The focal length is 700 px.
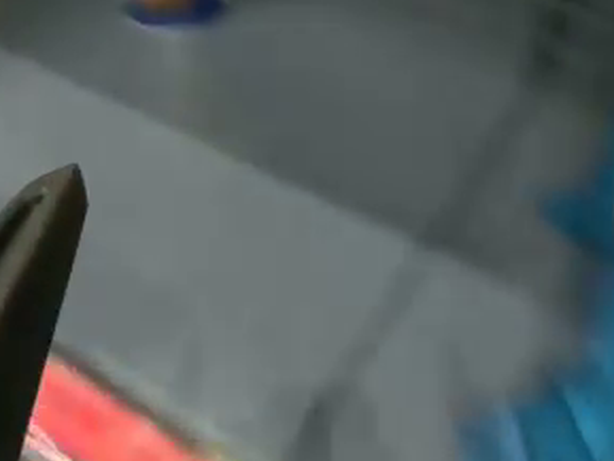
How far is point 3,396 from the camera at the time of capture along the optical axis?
0.087 metres

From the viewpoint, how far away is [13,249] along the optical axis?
0.096 m

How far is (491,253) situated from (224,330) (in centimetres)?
13.0

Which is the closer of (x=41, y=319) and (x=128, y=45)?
(x=41, y=319)

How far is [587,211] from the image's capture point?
1.115ft

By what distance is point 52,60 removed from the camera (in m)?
0.414

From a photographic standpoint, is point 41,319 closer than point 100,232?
Yes

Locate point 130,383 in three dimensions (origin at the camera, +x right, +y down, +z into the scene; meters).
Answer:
(-0.074, 0.064, 0.291)

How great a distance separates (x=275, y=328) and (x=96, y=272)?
9.0cm

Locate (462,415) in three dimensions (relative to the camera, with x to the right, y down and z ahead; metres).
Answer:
(0.062, 0.074, 0.280)

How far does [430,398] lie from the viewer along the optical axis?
285 millimetres

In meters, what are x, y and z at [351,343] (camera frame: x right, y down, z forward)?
(0.019, 0.049, 0.300)

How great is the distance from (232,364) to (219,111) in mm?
154

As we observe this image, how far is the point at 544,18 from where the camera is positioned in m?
0.394

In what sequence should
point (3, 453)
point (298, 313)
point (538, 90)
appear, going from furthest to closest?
point (538, 90)
point (298, 313)
point (3, 453)

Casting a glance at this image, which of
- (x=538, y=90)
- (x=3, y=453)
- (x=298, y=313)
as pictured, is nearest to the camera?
(x=3, y=453)

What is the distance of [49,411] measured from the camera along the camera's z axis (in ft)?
1.013

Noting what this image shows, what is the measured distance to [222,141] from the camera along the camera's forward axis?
37.2cm

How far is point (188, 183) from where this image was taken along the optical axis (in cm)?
35.6

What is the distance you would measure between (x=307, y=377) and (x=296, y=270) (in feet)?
0.175

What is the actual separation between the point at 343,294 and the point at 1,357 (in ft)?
0.774

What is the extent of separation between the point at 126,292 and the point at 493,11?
26.6cm
